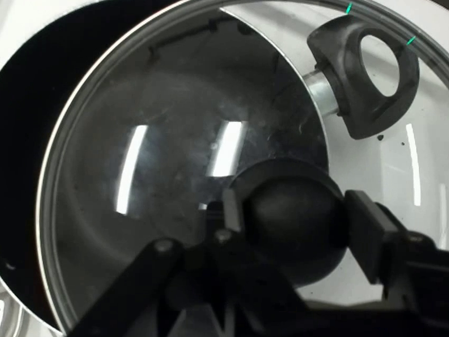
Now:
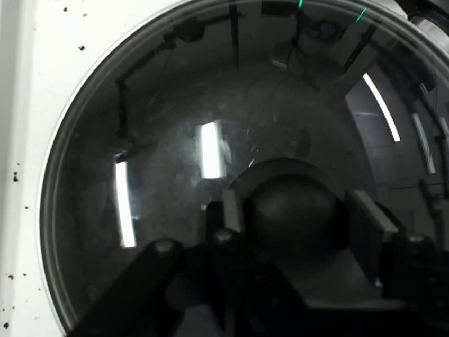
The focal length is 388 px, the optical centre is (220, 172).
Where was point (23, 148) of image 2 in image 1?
out of view
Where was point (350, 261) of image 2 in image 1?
moved
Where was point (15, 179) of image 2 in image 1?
out of view
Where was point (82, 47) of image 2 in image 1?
out of view
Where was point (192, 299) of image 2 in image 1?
on the gripper
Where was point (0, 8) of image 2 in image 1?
out of view
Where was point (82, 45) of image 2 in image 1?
out of view
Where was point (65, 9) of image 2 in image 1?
out of view
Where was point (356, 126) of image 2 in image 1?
hidden
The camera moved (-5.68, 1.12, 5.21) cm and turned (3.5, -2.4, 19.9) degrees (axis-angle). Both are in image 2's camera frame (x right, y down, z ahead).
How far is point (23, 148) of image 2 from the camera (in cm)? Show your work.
In image 1: out of view, so can't triangulate
Depth ≈ 30.9 cm
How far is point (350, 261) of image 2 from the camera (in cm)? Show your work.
In image 1: it moved, so can't triangulate
Depth ≈ 16.5 cm
